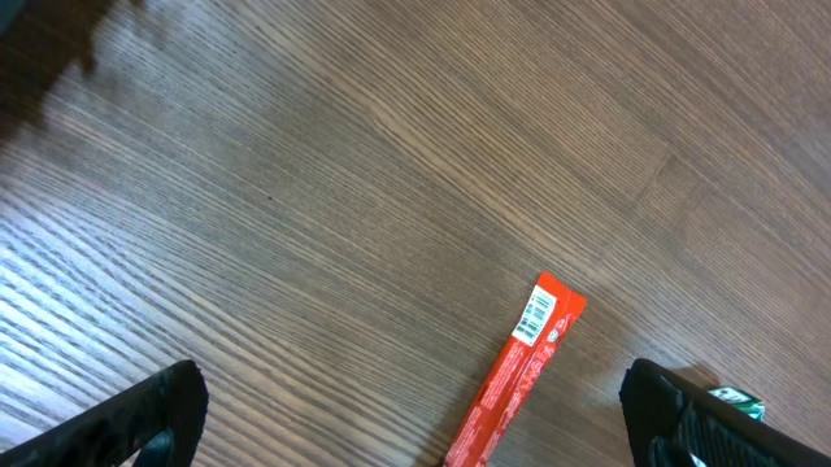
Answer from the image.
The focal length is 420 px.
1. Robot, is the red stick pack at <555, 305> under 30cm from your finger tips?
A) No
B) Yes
B
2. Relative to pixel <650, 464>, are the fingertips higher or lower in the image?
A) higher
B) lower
A
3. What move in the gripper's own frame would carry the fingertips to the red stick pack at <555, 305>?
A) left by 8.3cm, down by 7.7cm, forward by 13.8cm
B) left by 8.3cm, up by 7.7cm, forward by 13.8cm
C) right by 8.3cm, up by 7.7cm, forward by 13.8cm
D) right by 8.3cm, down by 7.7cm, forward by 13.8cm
D
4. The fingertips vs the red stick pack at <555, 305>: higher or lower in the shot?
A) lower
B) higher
A
